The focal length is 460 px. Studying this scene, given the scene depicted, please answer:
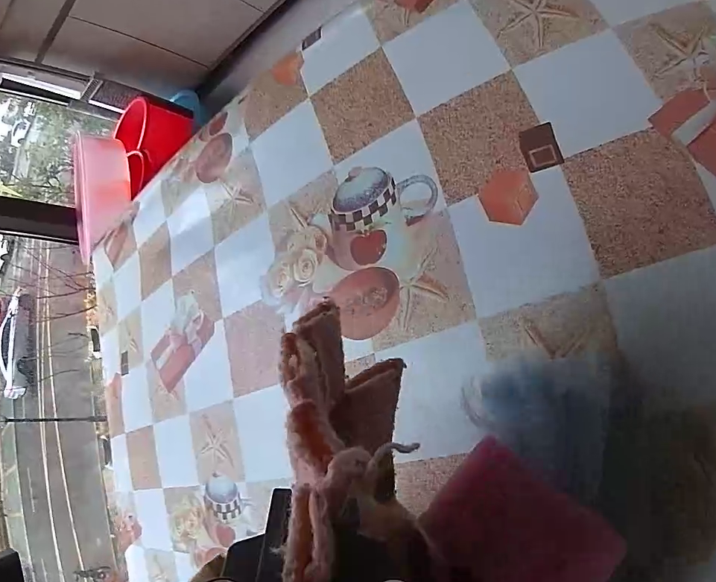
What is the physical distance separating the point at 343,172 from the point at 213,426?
199 mm

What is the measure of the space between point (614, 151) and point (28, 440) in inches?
49.88

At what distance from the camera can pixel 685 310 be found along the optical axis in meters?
0.142

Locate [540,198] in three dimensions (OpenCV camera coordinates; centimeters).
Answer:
(7.9, -4.2, 18.6)

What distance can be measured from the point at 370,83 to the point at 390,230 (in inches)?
3.62

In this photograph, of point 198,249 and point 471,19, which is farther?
point 198,249

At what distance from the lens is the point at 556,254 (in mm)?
179

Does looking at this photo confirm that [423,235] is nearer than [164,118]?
Yes

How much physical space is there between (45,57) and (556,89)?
4.563 ft

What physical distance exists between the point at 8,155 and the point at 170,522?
1140 mm

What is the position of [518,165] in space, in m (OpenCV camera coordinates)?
(0.072, -0.058, 0.194)

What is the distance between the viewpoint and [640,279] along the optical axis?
0.155 m

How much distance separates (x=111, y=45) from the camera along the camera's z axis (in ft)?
3.538

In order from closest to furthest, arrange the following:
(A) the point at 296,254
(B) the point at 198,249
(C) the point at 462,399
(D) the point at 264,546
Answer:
(D) the point at 264,546
(C) the point at 462,399
(A) the point at 296,254
(B) the point at 198,249

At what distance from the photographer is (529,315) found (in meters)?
0.183

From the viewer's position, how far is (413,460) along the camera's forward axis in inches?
8.16

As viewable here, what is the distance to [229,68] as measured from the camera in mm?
1369

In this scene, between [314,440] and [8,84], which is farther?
[8,84]

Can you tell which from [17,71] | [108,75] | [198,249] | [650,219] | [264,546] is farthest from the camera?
[108,75]

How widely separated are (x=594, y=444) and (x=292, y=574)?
0.136 metres

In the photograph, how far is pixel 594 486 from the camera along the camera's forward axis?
153mm

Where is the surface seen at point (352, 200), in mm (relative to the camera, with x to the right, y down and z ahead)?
(-3, -51, 253)

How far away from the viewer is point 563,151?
181mm
